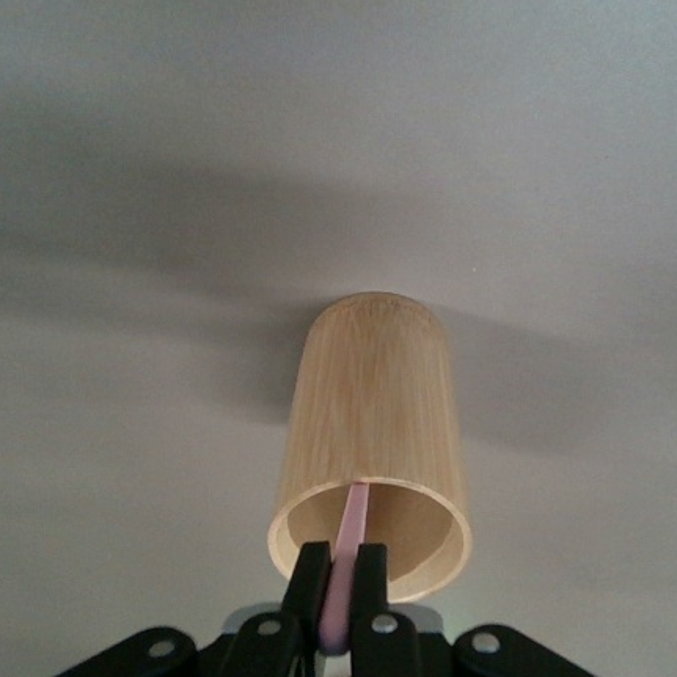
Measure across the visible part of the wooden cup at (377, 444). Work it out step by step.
Physical size ~ 7.3 cm
Edges: (289, 428), (460, 459)
Size in the image = sqrt((460 - 289)**2 + (459 - 428)**2) = 174 px
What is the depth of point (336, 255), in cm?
29.9
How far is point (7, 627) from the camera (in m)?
0.548
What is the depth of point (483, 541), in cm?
43.7
